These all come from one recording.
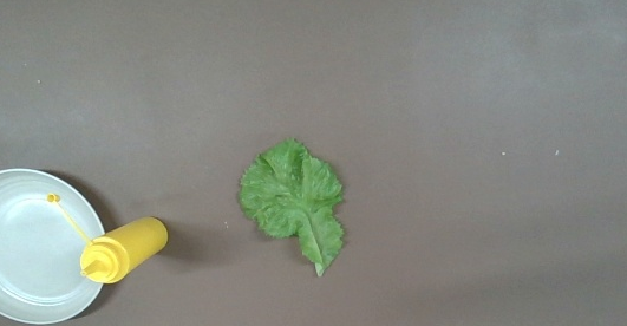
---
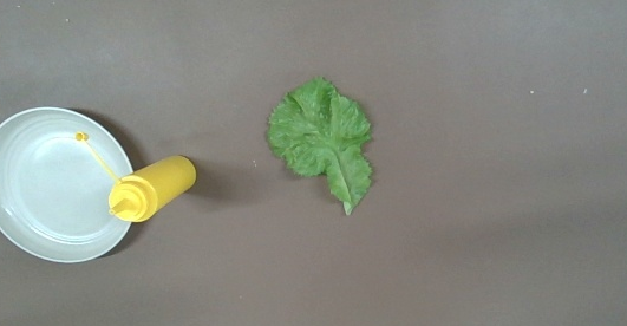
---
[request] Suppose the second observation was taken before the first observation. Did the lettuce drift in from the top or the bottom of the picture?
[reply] the top
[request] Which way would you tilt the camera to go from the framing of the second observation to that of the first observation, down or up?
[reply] up
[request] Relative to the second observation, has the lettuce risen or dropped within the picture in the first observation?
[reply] dropped
